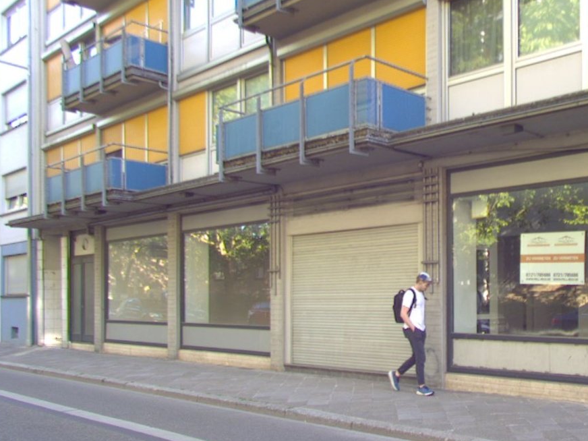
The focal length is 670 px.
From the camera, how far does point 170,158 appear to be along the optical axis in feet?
55.0

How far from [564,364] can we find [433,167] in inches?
142

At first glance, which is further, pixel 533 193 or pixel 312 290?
pixel 312 290

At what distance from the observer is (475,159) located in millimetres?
9835

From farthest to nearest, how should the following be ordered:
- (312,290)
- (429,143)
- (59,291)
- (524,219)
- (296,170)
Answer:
(59,291) → (524,219) → (312,290) → (296,170) → (429,143)

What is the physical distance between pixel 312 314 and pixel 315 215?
70.7 inches

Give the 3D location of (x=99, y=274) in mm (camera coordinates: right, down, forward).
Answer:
(-5190, 1473, 19535)

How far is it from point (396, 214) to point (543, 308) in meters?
10.3

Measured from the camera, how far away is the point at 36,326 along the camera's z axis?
22.8 m

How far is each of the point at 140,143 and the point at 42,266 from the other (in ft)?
22.2

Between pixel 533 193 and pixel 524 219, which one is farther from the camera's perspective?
pixel 524 219

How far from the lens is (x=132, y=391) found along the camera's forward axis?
12.6 metres

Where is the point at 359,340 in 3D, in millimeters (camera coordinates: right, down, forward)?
(1130, 2016, 11602)

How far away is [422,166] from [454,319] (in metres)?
2.41

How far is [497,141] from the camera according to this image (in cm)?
936

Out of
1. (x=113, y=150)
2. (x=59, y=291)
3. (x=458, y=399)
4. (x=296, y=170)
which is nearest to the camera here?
(x=458, y=399)

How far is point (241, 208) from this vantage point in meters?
14.6

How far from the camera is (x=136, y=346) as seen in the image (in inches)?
699

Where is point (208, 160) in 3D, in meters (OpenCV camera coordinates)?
(-1.83, -1.25, 15.69)

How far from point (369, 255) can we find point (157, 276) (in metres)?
10.4

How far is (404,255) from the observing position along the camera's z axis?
35.9 feet

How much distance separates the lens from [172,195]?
48.7 ft

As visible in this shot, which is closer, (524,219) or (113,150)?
(524,219)
